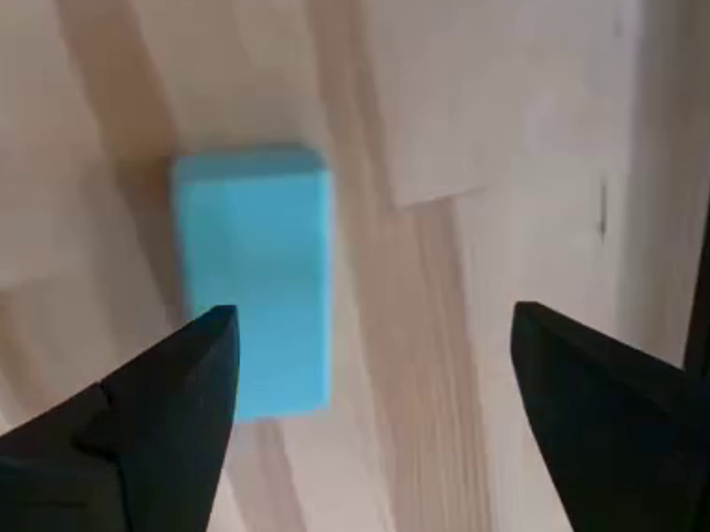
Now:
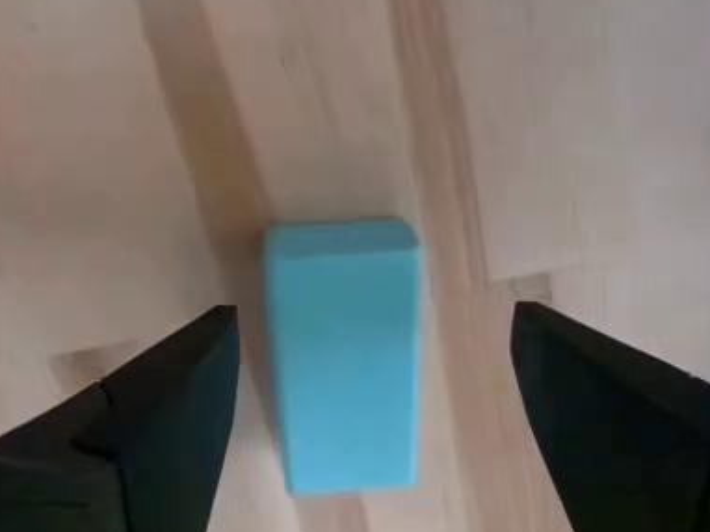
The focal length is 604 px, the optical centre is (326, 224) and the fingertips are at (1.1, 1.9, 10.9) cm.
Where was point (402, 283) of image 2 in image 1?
[310, 207]
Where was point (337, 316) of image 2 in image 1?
[248, 241]
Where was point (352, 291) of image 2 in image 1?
[262, 214]
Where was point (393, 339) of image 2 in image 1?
[304, 269]
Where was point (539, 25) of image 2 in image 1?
out of view
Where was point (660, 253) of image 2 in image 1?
[549, 177]
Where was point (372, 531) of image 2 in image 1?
[288, 451]
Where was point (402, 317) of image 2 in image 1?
[311, 242]
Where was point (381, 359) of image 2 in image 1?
[295, 290]
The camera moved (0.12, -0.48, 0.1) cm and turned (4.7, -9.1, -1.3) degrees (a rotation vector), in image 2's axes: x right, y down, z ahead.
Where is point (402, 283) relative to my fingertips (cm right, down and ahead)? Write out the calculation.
Same point in image 1: (310, 207)
Lens distortion: small
Without the rotation = (310, 207) rotated by (-4.7, 9.1, 1.3) degrees = (406, 257)
Disparity in y = 257 − 283 = -26 px
Pixels from centre = 257 − 224 = 33 px
Depth = (focal length × move down − pixels from centre × move ahead) ÷ disparity = (604 × (-0.48) − 33 × 0.1) ÷ (-26) = (-289.92 − 3.3) ÷ (-26) = -293.22 ÷ (-26) = 11.3 cm
Right of the camera = (x − centre x) × depth ÷ focal length = (402 − 326) × 11.3 ÷ 604 = 1.4 cm
Down from the camera = (y − centre y) × depth ÷ focal length = (283 − 224) × 11.3 ÷ 604 = 1.1 cm
From the fingertips = (right, down, depth) − fingertips = (1.4, 1.1, 11.3) − (1.1, 1.9, 10.9) = (0.3, -0.8, 0.4) cm
Between the fingers? maybe
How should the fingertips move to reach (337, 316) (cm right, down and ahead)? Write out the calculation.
Same point in image 1: (248, 241)
Lens distortion: small
Without the rotation = (248, 241) rotated by (-4.7, 9.1, 1.3) degrees = (343, 290)
Disparity in y = 290 − 316 = -26 px
Pixels from centre = 290 − 224 = 66 px
Depth = (focal length × move down − pixels from centre × move ahead) ÷ disparity = (604 × (-0.48) − 66 × 0.1) ÷ (-26) = (-289.92 − 6.6) ÷ (-26) = -296.52 ÷ (-26) = 11.4 cm
Right of the camera = (x − centre x) × depth ÷ focal length = (337 − 326) × 11.4 ÷ 604 = 0.2 cm
Down from the camera = (y − centre y) × depth ÷ focal length = (316 − 224) × 11.4 ÷ 604 = 1.7 cm
From the fingertips = (right, down, depth) − fingertips = (0.2, 1.7, 11.4) − (1.1, 1.9, 10.9) = (-0.9, -0.2, 0.5) cm
Between the fingers? yes
